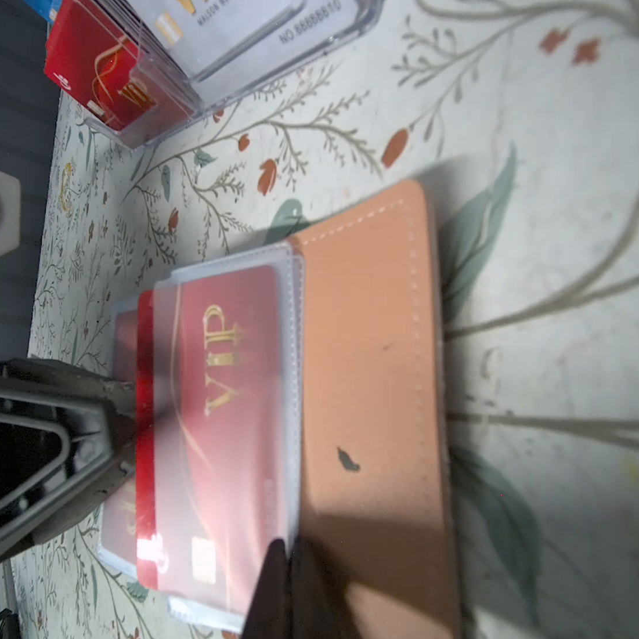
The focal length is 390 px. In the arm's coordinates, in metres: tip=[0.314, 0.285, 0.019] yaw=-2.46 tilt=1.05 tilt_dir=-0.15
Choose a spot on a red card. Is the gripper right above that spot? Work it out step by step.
Red card: at (227, 422)
Going straight down, the gripper lands at: (315, 554)
Offset right in the image ≈ -0.015 m
Offset up in the image ≈ 0.032 m
Image right, in the arm's axes = (cos(yaw), sin(yaw)) = (cos(-2.46), sin(-2.46)) = (-0.777, -0.630)
Image up, in the arm's axes = (-sin(yaw), cos(yaw)) = (0.630, -0.777)
Move = offset right × image right + offset up × image up = -0.015 × (-0.777, -0.630) + 0.032 × (0.630, -0.777) = (0.032, -0.015) m
New position = tip + move = (0.314, 0.285) + (0.032, -0.015) = (0.346, 0.270) m
Length of the move = √(0.032² + (-0.015)²) = 0.035 m
Lined up (within 0.02 m)? 0.035 ≥ 0.02, so no
